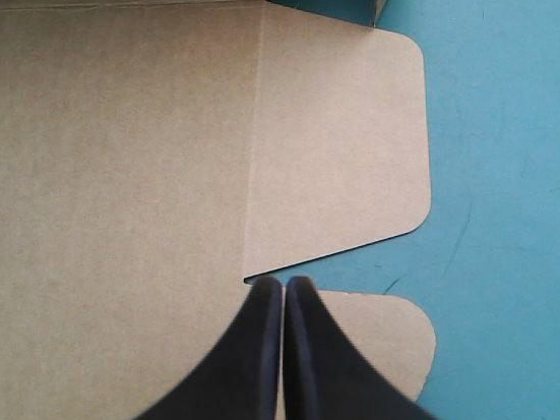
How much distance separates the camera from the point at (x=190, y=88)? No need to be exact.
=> 30cm
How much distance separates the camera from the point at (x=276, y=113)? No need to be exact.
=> 29cm
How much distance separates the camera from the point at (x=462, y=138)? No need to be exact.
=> 27cm
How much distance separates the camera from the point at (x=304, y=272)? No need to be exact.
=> 26cm
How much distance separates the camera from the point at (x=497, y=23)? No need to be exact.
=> 29cm
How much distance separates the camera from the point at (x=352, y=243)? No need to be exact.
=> 26cm
